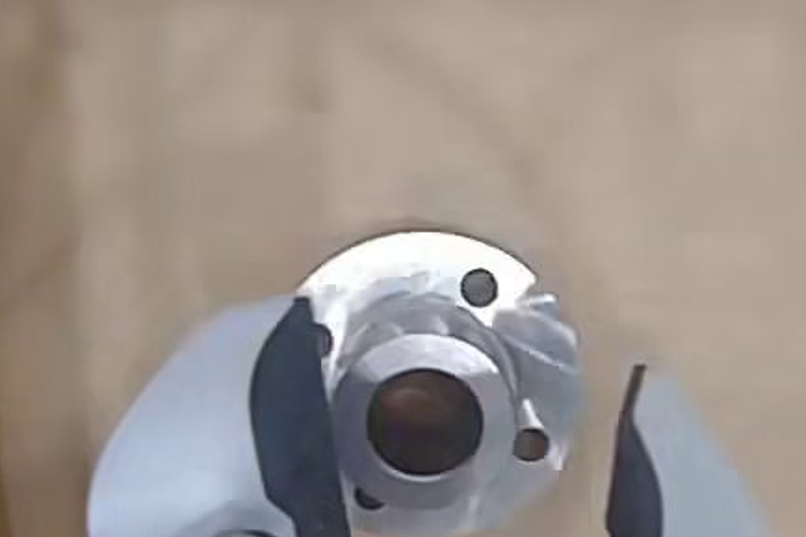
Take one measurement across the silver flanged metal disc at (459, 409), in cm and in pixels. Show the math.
True size ≈ 5.5 cm
Endpoints: (416, 230), (488, 529)
Size in the image = √((488 - 416)² + (529 - 230)²) = 308 px
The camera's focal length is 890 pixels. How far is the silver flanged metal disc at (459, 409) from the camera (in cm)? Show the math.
Depth = focal length × true size / size in the image = 890 × 5.5 / 308 = 15.9 cm
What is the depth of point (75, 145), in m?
0.154
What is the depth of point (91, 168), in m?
0.156
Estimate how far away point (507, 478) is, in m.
0.158
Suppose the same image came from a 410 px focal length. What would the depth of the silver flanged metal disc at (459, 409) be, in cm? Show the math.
Depth = focal length × true size / size in the image = 410 × 5.5 / 308 = 7.3 cm
